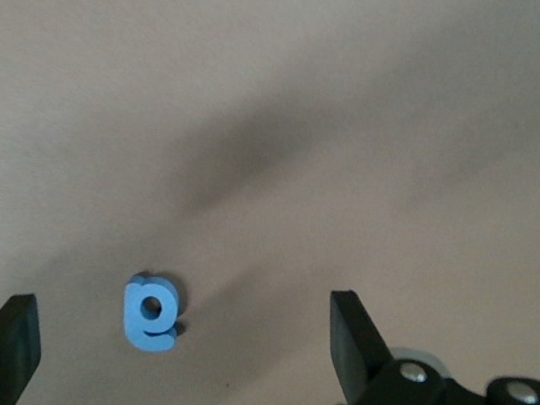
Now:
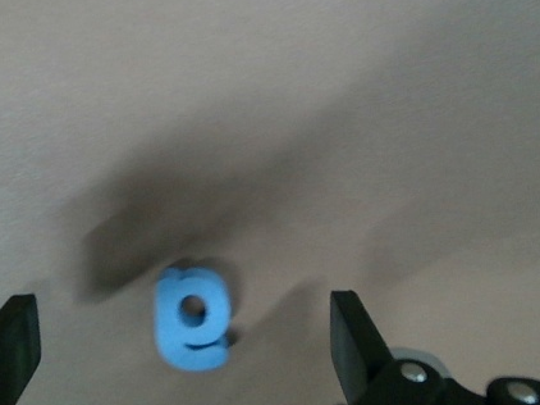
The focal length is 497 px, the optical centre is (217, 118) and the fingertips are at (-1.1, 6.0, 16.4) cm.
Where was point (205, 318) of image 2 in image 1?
[160, 313]
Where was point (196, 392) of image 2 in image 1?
[151, 367]
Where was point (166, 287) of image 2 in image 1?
[133, 289]
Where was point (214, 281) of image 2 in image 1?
[168, 288]
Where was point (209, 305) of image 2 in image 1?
[164, 304]
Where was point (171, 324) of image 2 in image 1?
[135, 316]
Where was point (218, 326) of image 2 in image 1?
[169, 319]
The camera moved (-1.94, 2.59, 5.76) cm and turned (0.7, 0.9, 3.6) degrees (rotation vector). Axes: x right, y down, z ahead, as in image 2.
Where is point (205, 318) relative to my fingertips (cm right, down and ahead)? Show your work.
In image 1: (160, 313)
Lens distortion: small
Corrected for the turn = (160, 313) rotated by (-0.7, -0.9, -3.6) degrees = (164, 324)
Disparity in x = 164 − 205 = -41 px
Pixels from centre = 164 − 217 = -53 px
Depth = (focal length × move right − pixels from centre × move ahead) / disparity = (497 × (-1.94) − (-53) × 5.76) / (-41) = (-964.18 − (-305.28)) / (-41) = -658.9 / (-41) = 16.1 cm
Right of the camera = (x − centre x) × depth / focal length = (205 − 217) × 16.1 / 497 = -0.4 cm
Down from the camera = (y − centre y) × depth / focal length = (318 − 118) × 16.1 / 497 = 6.5 cm
Offset = (right, down, depth) − fingertips = (-0.4, 6.5, 16.1) − (-1.1, 6.0, 16.4) = (0.7, 0.5, -0.3) cm
Would the fingertips close on that exact spot? yes
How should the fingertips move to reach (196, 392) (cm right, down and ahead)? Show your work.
In image 1: (151, 367)
Lens distortion: small
Corrected for the turn = (151, 367) rotated by (-0.7, -0.9, -3.6) degrees = (159, 379)
Disparity in x = 159 − 196 = -37 px
Pixels from centre = 159 − 217 = -58 px
Depth = (focal length × move right − pixels from centre × move ahead) / disparity = (497 × (-1.94) − (-58) × 5.76) / (-37) = (-964.18 − (-334.08)) / (-37) = -630.1 / (-37) = 17.0 cm
Right of the camera = (x − centre x) × depth / focal length = (196 − 217) × 17.0 / 497 = -0.7 cm
Down from the camera = (y − centre y) × depth / focal length = (392 − 118) × 17.0 / 497 = 9.4 cm
Offset = (right, down, depth) − fingertips = (-0.7, 9.4, 17.0) − (-1.1, 6.0, 16.4) = (0.4, 3.4, 0.6) cm
Would the fingertips close on that exact spot? no
